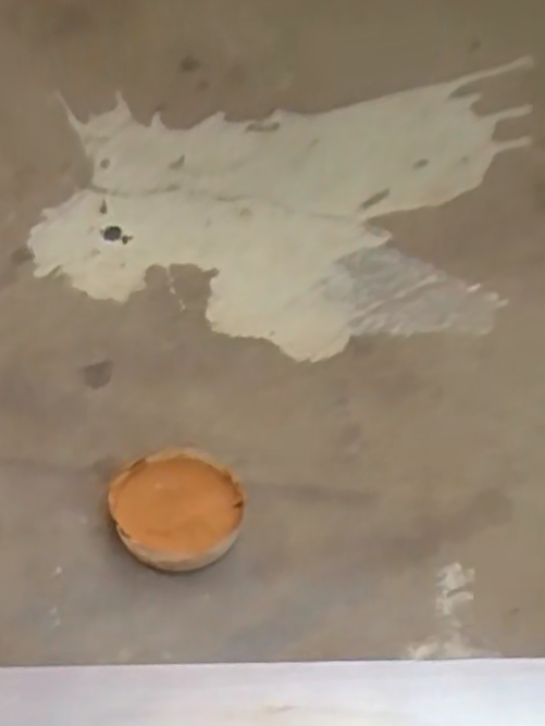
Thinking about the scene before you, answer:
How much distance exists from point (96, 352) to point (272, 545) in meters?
0.226

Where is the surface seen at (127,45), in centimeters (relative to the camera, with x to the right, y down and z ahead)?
(-15.9, -33.0, 90.3)

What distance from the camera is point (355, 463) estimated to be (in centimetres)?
63.2

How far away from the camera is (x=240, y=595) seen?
0.571 metres

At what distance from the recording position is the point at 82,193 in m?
0.776

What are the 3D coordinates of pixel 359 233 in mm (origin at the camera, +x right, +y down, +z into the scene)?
(75, -112, 763)

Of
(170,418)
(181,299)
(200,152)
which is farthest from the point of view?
(200,152)

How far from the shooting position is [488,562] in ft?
1.949

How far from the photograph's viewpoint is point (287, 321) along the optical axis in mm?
706

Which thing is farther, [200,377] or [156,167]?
[156,167]

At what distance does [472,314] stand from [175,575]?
1.119 ft

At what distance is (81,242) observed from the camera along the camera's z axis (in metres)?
0.747

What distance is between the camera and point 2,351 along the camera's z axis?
67.1 cm

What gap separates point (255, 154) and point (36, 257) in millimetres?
233

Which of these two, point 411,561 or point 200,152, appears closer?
point 411,561

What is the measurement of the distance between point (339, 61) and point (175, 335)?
1.135 feet

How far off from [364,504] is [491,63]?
492 mm

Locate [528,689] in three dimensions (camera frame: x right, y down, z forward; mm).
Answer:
(114, 146, 348)

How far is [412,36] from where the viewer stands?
865 millimetres

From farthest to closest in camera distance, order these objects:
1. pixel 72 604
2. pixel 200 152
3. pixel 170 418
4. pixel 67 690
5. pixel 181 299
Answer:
1. pixel 200 152
2. pixel 181 299
3. pixel 170 418
4. pixel 72 604
5. pixel 67 690

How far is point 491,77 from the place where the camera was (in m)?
0.841

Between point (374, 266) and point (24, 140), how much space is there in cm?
37.9

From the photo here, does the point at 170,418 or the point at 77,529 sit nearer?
the point at 77,529
